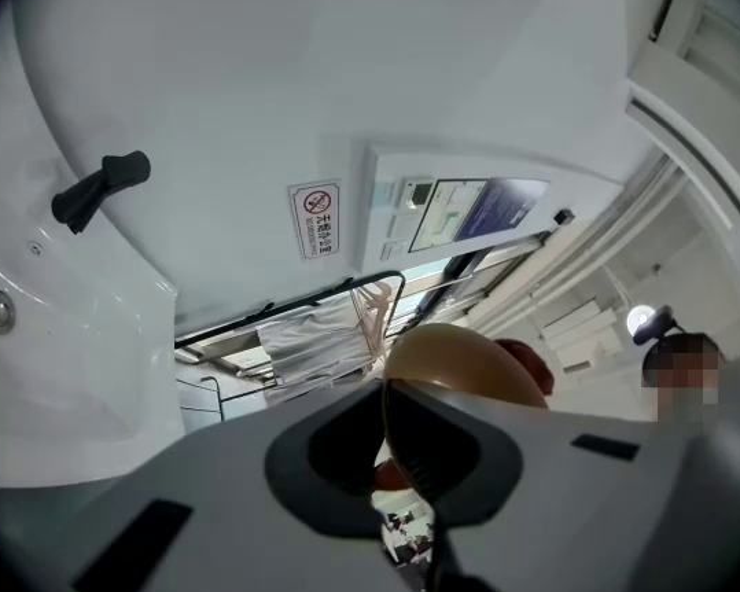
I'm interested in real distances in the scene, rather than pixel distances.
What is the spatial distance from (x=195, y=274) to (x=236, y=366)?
6.436 feet

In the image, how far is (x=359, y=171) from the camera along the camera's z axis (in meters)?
0.417

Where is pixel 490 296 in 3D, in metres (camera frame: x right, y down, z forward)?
(2.563, 0.025, 4.005)

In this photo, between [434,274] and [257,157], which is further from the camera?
[434,274]

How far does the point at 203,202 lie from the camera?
0.325 m

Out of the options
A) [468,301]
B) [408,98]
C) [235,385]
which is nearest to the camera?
[408,98]

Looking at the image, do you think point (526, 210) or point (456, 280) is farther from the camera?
point (456, 280)

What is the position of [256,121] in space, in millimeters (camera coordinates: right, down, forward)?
(-191, -281, 250)

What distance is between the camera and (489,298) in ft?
13.320

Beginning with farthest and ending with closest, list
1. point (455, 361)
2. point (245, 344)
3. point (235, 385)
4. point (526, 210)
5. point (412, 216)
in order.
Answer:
point (235, 385), point (245, 344), point (526, 210), point (412, 216), point (455, 361)

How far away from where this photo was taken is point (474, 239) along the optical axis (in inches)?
32.58

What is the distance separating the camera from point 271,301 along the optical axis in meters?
0.683

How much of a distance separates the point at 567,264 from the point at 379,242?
3.664 m

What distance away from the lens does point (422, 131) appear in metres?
0.370

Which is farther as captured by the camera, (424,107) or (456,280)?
(456,280)

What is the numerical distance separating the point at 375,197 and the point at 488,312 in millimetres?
4577

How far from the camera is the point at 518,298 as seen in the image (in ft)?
11.928

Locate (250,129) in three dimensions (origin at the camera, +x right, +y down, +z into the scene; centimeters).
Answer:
(-20.3, -27.2, 25.8)

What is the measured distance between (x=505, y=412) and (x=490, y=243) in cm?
109.9

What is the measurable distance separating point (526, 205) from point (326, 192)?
0.882 m

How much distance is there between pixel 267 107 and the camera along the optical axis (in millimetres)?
238

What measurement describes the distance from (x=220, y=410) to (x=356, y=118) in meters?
2.187

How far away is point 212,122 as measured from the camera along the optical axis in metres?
0.219
